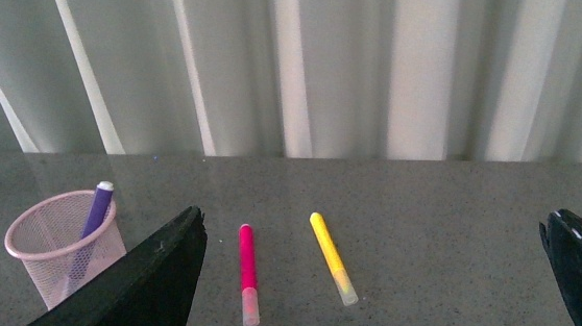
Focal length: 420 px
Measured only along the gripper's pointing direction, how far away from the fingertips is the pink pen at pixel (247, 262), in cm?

24.3 centimetres.

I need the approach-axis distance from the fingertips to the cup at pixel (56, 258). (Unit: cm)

17.2 centimetres.

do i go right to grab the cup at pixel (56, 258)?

No.

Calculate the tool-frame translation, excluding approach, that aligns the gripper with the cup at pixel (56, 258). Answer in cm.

24.6 centimetres to the left, 20.4 centimetres down.

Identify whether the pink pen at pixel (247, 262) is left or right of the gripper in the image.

Left.

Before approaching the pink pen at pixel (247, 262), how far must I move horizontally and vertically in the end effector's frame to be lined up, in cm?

10.3 centimetres to the left, 28.6 centimetres down.

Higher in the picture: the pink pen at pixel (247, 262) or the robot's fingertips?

The robot's fingertips.

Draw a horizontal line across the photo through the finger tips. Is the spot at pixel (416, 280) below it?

Yes.

